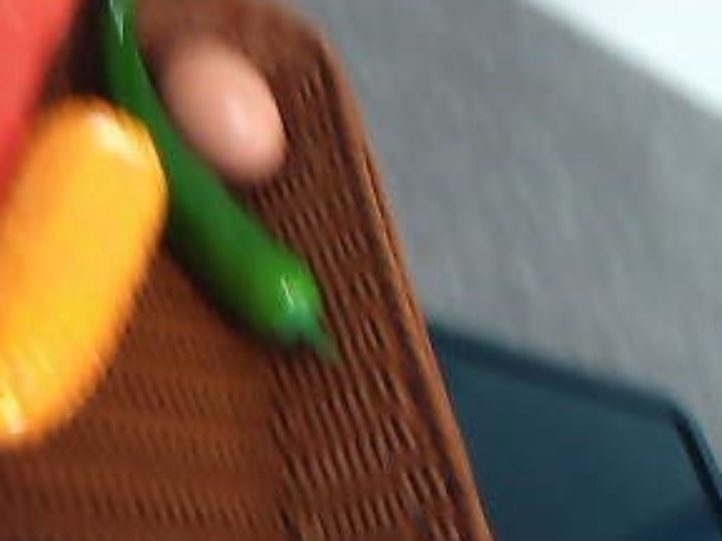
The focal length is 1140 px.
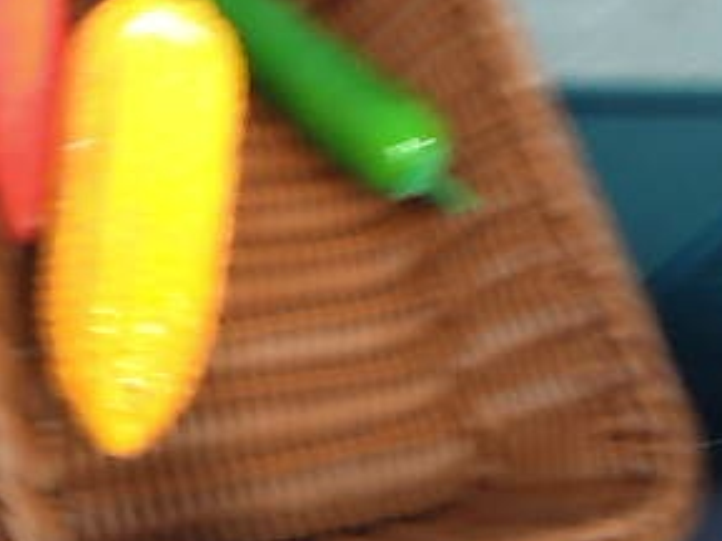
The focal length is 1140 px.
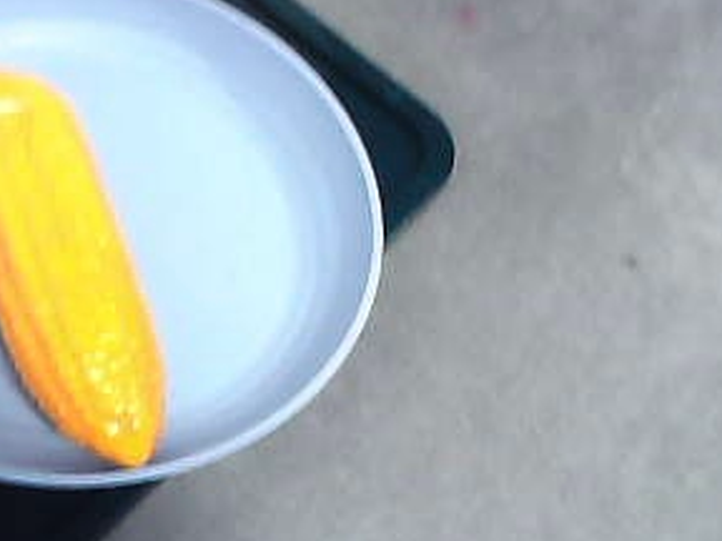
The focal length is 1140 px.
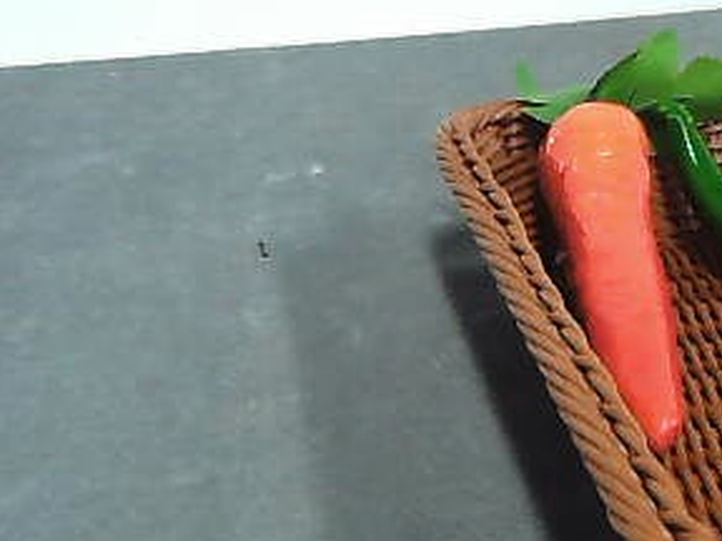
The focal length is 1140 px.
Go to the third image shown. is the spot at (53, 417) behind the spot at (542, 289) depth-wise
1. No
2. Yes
1. No
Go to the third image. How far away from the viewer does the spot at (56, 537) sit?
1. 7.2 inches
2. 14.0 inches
2. 14.0 inches
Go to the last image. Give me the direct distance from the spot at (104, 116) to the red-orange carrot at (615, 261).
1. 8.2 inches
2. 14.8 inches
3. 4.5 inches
2. 14.8 inches
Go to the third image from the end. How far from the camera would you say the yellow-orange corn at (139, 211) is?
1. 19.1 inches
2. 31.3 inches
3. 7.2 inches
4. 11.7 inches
4. 11.7 inches
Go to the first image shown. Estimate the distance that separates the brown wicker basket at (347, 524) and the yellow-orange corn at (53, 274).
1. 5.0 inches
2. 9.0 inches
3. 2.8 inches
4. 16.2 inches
1. 5.0 inches
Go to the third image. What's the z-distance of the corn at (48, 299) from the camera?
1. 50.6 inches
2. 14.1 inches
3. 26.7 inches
2. 14.1 inches
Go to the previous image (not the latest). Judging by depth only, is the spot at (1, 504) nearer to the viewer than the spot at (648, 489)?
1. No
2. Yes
2. Yes
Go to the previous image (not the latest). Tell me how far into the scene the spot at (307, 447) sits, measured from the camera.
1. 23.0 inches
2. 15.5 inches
2. 15.5 inches
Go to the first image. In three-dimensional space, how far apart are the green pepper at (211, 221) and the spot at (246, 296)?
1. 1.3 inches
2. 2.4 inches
1. 1.3 inches
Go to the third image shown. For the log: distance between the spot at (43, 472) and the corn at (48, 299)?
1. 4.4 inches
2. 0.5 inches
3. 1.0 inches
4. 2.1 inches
4. 2.1 inches
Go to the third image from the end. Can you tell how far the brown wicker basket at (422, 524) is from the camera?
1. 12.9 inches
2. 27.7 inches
1. 12.9 inches
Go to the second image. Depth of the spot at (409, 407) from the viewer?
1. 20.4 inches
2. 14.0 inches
2. 14.0 inches
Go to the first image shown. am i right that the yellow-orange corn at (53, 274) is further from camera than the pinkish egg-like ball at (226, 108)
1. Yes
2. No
2. No
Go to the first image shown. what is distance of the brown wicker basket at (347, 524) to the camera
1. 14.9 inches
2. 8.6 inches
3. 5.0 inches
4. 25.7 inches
1. 14.9 inches
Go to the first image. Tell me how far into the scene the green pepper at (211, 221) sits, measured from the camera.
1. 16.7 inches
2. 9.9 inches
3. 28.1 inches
1. 16.7 inches
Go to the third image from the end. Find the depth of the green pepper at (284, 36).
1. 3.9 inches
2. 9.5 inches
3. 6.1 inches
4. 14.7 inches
4. 14.7 inches
